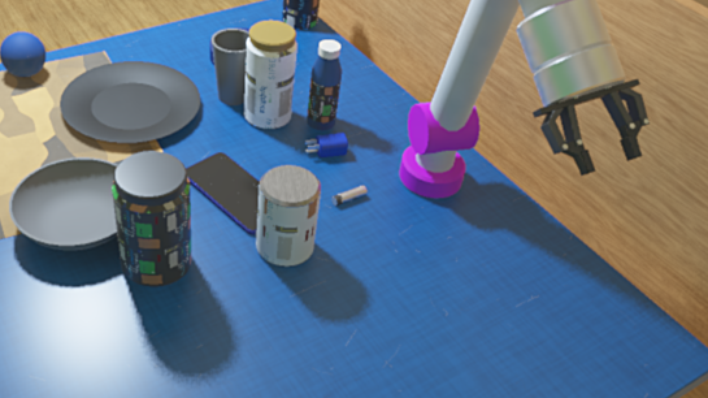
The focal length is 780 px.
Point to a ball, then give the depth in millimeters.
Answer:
(22, 53), 1153 millimeters

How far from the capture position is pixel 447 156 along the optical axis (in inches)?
42.52

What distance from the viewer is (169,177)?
0.85 metres

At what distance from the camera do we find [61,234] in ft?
3.15

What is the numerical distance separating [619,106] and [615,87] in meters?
0.02

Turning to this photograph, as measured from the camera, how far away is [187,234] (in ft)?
2.96

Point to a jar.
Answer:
(270, 74)

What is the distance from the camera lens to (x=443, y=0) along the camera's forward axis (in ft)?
4.11

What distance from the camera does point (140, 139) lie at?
1.10 metres

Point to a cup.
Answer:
[230, 64]

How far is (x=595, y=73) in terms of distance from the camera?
0.71m

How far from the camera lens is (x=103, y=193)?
101.8 cm

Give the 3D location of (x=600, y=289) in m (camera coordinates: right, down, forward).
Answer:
(0.310, 0.114, 1.019)

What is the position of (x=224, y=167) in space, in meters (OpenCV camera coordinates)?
(-0.184, -0.045, 1.089)

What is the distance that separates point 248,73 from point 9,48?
377 millimetres

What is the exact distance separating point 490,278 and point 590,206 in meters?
0.23
